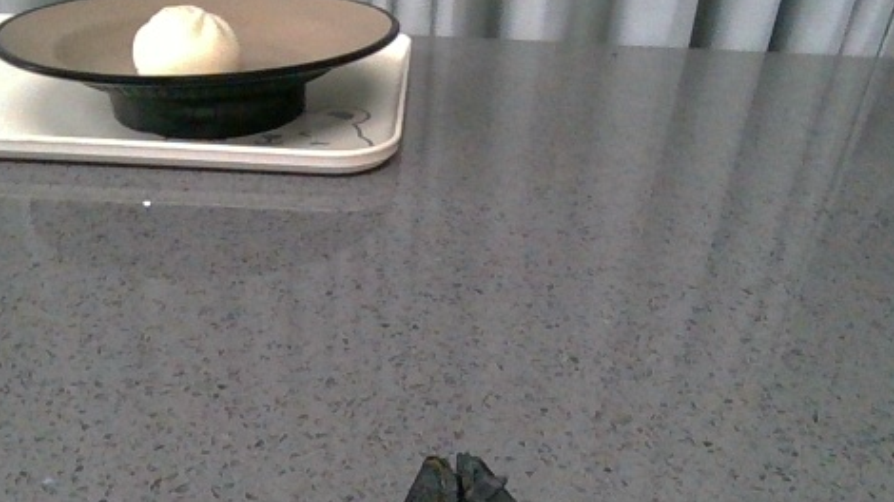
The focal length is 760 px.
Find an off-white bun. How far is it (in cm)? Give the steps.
Location: (185, 38)
Edges: (134, 40), (236, 40)
Span in pixels = 236 - 134 = 102 px
Real span ≈ 5.5 cm
Distance from the camera = focal length × real span / span in pixels = 760 × 5.5 / 102 = 41.0 cm
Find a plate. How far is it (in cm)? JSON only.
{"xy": [293, 35], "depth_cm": 48.9}
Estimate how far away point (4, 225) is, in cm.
33.4
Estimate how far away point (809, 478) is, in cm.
20.8
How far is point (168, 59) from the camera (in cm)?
39.4
